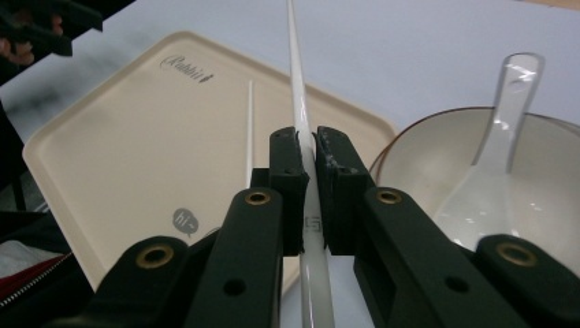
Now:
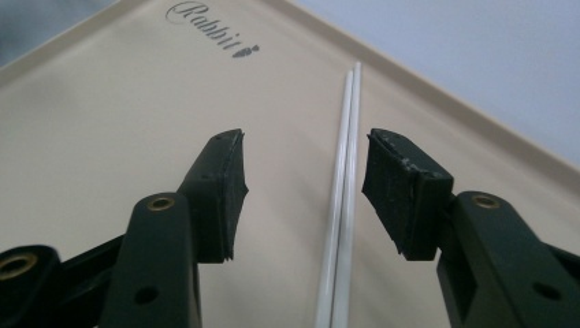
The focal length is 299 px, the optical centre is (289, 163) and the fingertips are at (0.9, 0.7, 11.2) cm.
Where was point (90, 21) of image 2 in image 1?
[116, 75]
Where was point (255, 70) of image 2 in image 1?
[211, 89]
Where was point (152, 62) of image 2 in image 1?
[154, 92]
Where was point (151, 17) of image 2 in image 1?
[151, 67]
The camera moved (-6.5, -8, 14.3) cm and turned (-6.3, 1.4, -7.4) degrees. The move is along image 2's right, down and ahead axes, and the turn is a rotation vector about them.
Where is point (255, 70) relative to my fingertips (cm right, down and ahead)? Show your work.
Match in image 1: (211, 89)
Lens distortion: small
Without the rotation = (211, 89) rotated by (6.3, -1.4, 7.4) degrees = (213, 42)
Parallax in x = 213 − 255 = -42 px
Pixels from centre = 213 − 289 = -76 px
Depth = (focal length × move right − pixels from centre × move ahead) / parallax = (299 × (-6.5) − (-76) × 14.3) / (-42) = (-1943.5 − (-1086.8)) / (-42) = -856.7 / (-42) = 20.4 cm
Right of the camera = (x − centre x) × depth / focal length = (255 − 289) × 20.4 / 299 = -2.3 cm
Down from the camera = (y − centre y) × depth / focal length = (70 − 163) × 20.4 / 299 = -6.3 cm
Offset = (right, down, depth) − fingertips = (-2.3, -6.3, 20.4) − (0.9, 0.7, 11.2) = (-3.2, -7.0, 9.2) cm
Would the fingertips close on that exact spot? no
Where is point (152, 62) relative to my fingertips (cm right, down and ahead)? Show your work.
Match in image 1: (154, 92)
Lens distortion: small
Without the rotation = (154, 92) rotated by (6.3, -1.4, 7.4) degrees = (153, 37)
Parallax in y = 37 − 62 = -25 px
Pixels from centre = 37 − 163 = -126 px
Depth = (focal length × move down − pixels from centre × move ahead) / parallax = (299 × (-8) − (-126) × 14.3) / (-25) = (-2392 − (-1801.8)) / (-25) = -590.2 / (-25) = 23.6 cm
Right of the camera ≈ -10.9 cm
Down from the camera ≈ -8.1 cm
Offset = (right, down, depth) − fingertips = (-10.9, -8.1, 23.6) − (0.9, 0.7, 11.2) = (-11.8, -8.8, 12.4) cm
Would the fingertips close on that exact spot? no
